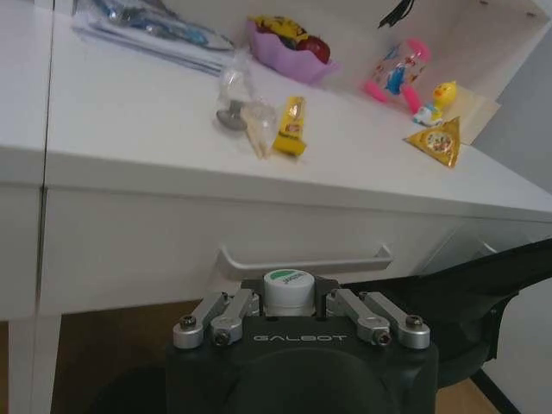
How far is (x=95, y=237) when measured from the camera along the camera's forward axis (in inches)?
8.75

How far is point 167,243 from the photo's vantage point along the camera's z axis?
25.3 cm
